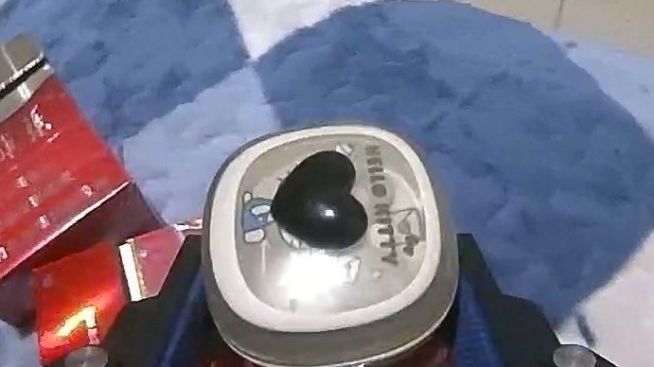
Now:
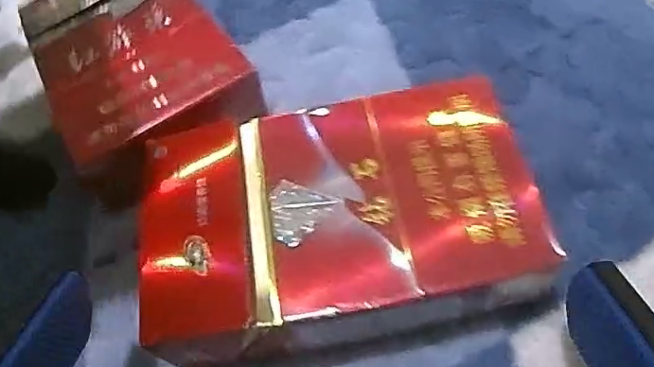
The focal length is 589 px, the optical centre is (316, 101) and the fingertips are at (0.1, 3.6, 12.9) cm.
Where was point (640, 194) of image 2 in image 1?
[549, 275]
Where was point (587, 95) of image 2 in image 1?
[490, 168]
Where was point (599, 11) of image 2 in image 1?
[506, 64]
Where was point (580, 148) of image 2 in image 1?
[484, 230]
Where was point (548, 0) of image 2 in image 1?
[448, 59]
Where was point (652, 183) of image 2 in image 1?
[563, 261]
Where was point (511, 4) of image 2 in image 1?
[406, 70]
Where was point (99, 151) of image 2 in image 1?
out of view
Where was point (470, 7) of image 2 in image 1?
[363, 76]
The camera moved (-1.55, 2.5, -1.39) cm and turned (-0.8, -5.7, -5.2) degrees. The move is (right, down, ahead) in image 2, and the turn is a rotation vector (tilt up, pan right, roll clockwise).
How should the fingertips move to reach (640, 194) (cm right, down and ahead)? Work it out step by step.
Same point in image 1: (549, 275)
Lens distortion: too large to triangulate
Depth ≈ 15.2 cm
Right of the camera ≈ 9.5 cm
Down from the camera ≈ 2.7 cm
Offset = (right, down, depth) - fingertips = (9.5, 2.7, 15.2) - (0.1, 3.6, 12.9) = (9.4, -0.9, 2.3) cm
If I closed now, would that point be between the fingertips? no
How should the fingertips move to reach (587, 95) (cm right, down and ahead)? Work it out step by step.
Same point in image 1: (490, 168)
Lens distortion: significant, but it mostly cancels in the depth
Without the rotation = (490, 168) rotated by (0.8, 5.7, 5.2) degrees = (549, 181)
Parallax in y = 181 - 95 = 86 px
Pixels from centre = 181 - 101 = 80 px
Depth = (focal length · move down - pixels from centre · move ahead) / parallax = (589 · 2.5 - 80 · (-1.39)) / 86 = (1472.5 - (-111.2)) / 86 = 1583.7 / 86 = 18.4 cm
Right of the camera ≈ 9.2 cm
Down from the camera ≈ -0.2 cm
Offset = (right, down, depth) - fingertips = (9.2, -0.2, 18.4) - (0.1, 3.6, 12.9) = (9.1, -3.8, 5.5) cm
If I closed now, would that point be between the fingertips? no
